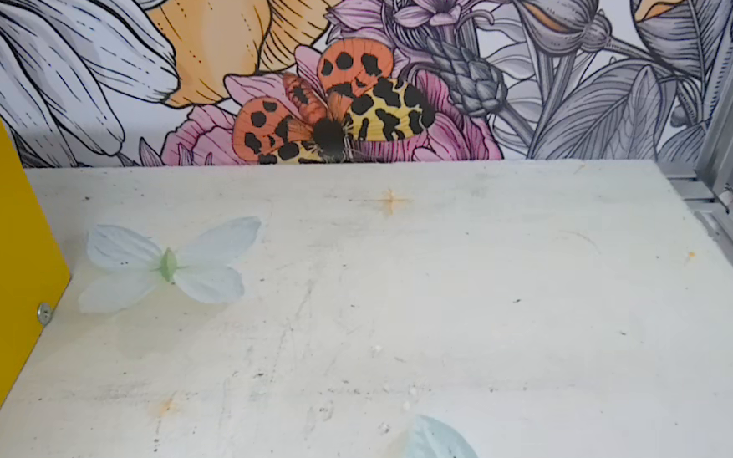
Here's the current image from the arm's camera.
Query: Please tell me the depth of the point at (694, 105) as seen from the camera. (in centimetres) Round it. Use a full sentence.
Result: Looking through the camera, the point at (694, 105) is about 44cm away.
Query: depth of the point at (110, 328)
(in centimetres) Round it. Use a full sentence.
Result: In camera coordinates, the point at (110, 328) has a depth of 29cm.
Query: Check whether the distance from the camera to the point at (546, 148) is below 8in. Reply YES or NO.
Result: NO
